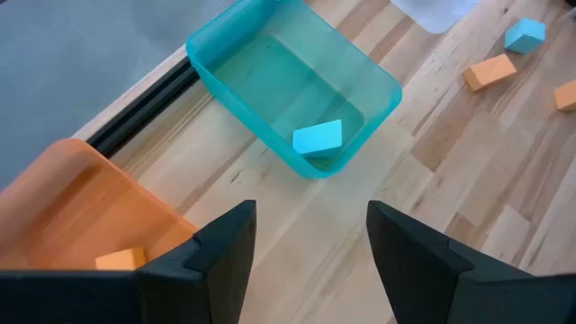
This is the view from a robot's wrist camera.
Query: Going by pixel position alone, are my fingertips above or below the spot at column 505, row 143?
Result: below
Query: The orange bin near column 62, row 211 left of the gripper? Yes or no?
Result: yes
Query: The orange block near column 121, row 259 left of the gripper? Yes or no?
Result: yes
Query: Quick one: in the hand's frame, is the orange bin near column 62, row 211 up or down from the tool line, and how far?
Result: down 7.9 cm
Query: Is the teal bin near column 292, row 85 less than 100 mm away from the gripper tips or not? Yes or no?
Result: no
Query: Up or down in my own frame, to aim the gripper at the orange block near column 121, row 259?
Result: down
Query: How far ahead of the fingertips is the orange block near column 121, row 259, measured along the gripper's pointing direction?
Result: 10.4 cm
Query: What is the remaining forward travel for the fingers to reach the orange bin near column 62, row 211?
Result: 14.3 cm
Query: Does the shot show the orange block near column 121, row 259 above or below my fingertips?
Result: below
